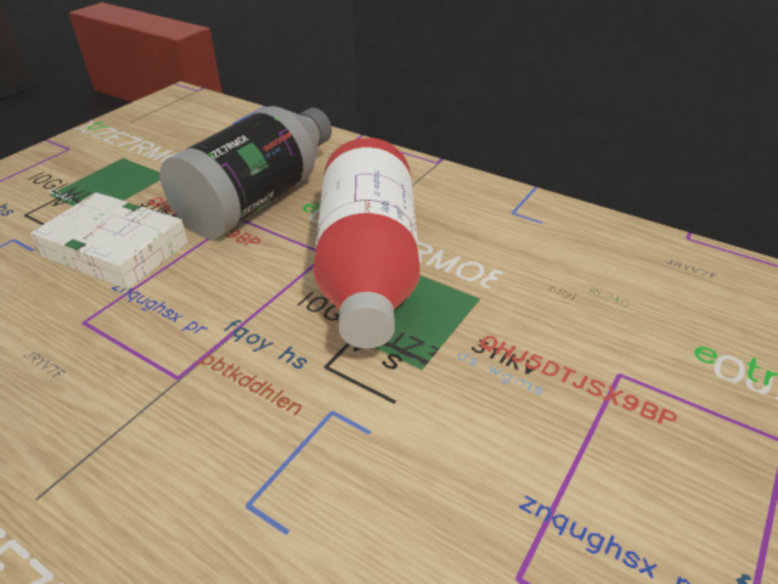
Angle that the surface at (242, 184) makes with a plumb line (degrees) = 20
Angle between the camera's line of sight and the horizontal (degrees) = 40
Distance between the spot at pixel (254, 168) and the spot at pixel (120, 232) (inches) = 4.0
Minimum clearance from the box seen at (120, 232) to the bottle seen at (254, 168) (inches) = 0.4
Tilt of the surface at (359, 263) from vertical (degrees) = 58
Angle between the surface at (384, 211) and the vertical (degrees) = 69
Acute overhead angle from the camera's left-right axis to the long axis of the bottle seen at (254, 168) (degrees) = 56
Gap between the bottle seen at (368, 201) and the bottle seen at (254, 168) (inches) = 1.1
